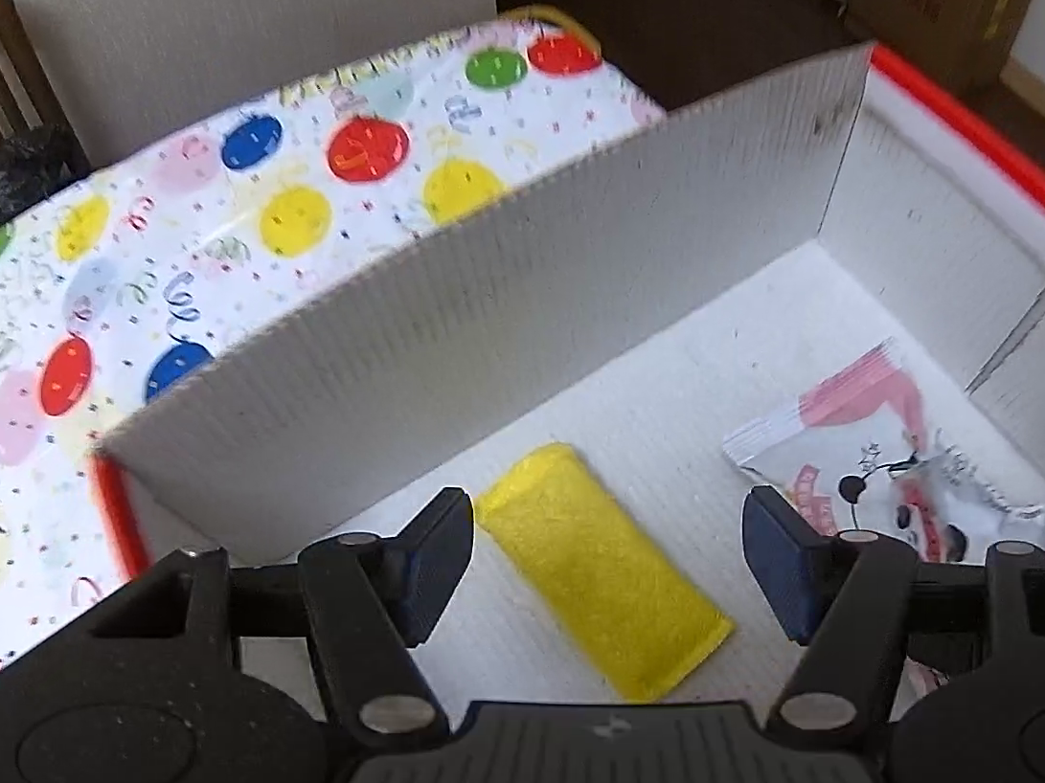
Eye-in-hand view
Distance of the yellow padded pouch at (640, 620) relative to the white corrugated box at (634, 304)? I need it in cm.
Best guess: 11.4 centimeters.
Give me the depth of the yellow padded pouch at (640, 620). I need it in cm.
I'd say 21.6 centimeters.
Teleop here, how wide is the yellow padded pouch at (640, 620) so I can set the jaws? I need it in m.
The yellow padded pouch at (640, 620): about 0.040 meters.
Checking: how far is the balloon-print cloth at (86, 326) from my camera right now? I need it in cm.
Depth: 28.7 centimeters.
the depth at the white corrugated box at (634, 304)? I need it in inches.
10.5 inches from the camera.
